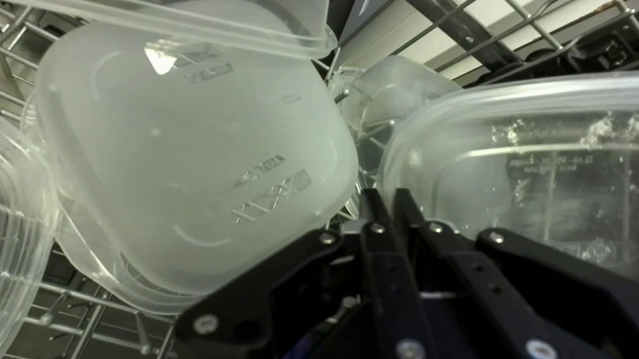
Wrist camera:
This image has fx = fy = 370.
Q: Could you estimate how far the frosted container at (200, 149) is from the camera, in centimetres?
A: That's 17.2 centimetres.
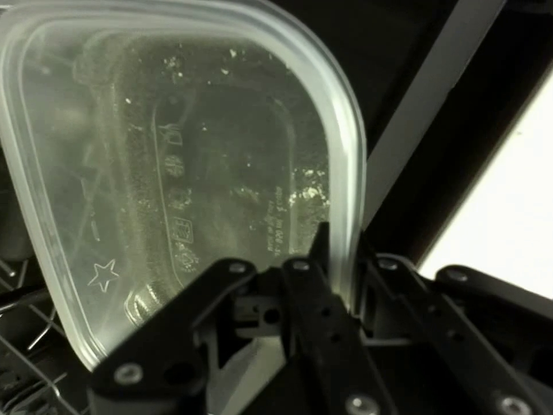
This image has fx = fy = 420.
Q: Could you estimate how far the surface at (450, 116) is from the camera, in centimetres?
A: That's 22.4 centimetres.
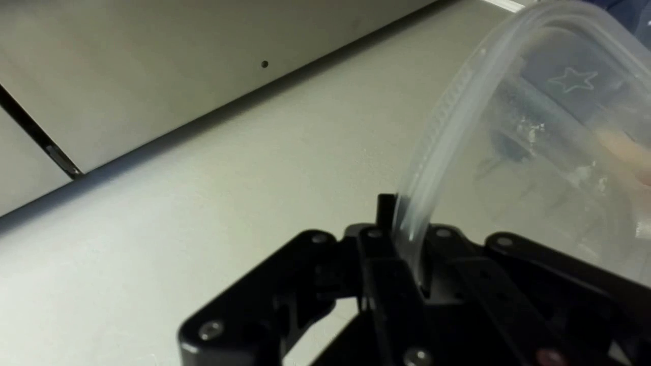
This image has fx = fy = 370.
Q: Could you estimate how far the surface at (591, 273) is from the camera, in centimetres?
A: That's 10.4 centimetres.
